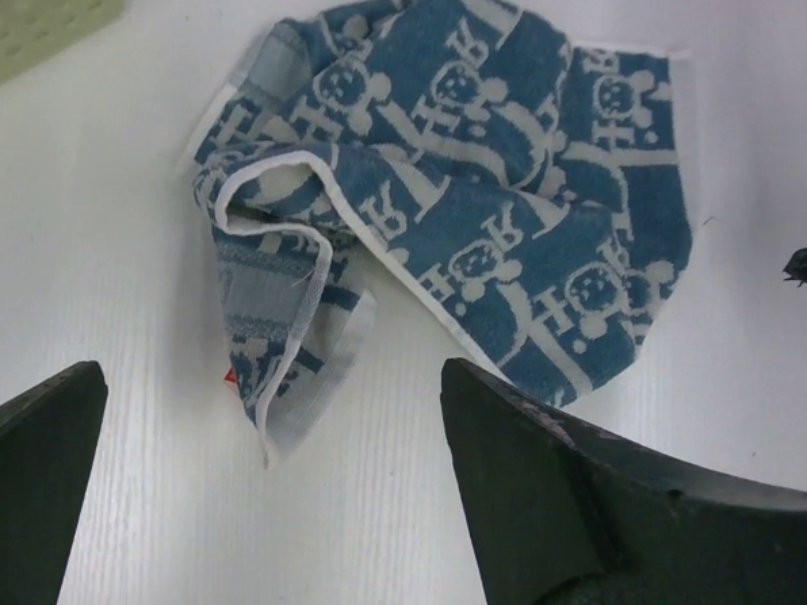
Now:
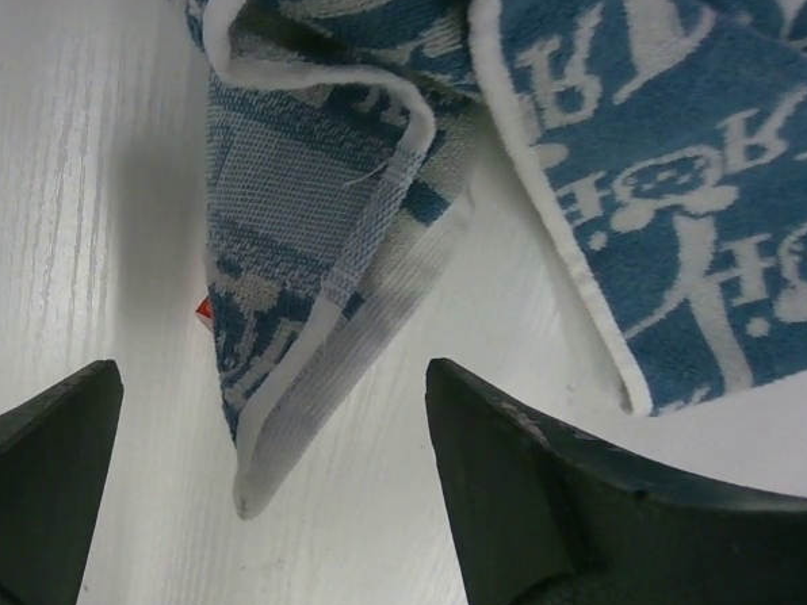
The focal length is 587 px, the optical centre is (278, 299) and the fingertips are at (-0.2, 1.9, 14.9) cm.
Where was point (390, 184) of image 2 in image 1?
[316, 280]
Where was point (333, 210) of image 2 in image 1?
[290, 298]
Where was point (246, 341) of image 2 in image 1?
[254, 376]
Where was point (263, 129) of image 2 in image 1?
[247, 268]
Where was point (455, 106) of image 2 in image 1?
[349, 244]
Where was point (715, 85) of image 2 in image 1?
[463, 207]
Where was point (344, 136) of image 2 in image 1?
[290, 263]
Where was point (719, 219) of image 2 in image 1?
[522, 282]
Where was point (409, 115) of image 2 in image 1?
[319, 245]
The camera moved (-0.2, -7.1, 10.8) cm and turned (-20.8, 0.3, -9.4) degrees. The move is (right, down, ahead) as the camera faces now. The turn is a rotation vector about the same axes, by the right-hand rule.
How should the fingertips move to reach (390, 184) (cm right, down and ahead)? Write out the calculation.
In image 1: (316, 280)
Lens distortion: small
Corrected for the turn = (316, 280) rotated by (20.8, -0.3, 9.4) degrees = (337, 62)
Shift in y = 62 - 184 = -122 px
Pixels from centre = 62 - 299 = -237 px
Depth = (focal length * move down - pixels from centre * move ahead) / shift = (587 * (-7.1) - (-237) * 10.8) / (-122) = (-4167.7 - (-2559.6)) / (-122) = -1608.1 / (-122) = 13.2 cm
Right of the camera = (x - centre x) * depth / focal length = (390 - 278) * 13.2 / 587 = 2.5 cm
Down from the camera = (y - centre y) * depth / focal length = (184 - 299) * 13.2 / 587 = -2.6 cm
From the fingertips = (right, down, depth) - fingertips = (2.5, -2.6, 13.2) - (-0.2, 1.9, 14.9) = (2.7, -4.5, -1.7) cm
Would the fingertips close on that exact spot? no
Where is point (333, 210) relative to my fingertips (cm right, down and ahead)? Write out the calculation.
In image 1: (290, 298)
Lens distortion: small
Corrected for the turn = (290, 298) rotated by (20.8, -0.3, 9.4) degrees = (306, 78)
Shift in y = 78 - 210 = -132 px
Pixels from centre = 78 - 299 = -221 px
Depth = (focal length * move down - pixels from centre * move ahead) / shift = (587 * (-7.1) - (-221) * 10.8) / (-132) = (-4167.7 - (-2386.8)) / (-132) = -1780.9 / (-132) = 13.5 cm
Right of the camera = (x - centre x) * depth / focal length = (333 - 278) * 13.5 / 587 = 1.3 cm
Down from the camera = (y - centre y) * depth / focal length = (210 - 299) * 13.5 / 587 = -2.0 cm
From the fingertips = (right, down, depth) - fingertips = (1.3, -2.0, 13.5) - (-0.2, 1.9, 14.9) = (1.5, -3.9, -1.4) cm
Would the fingertips close on that exact spot? no
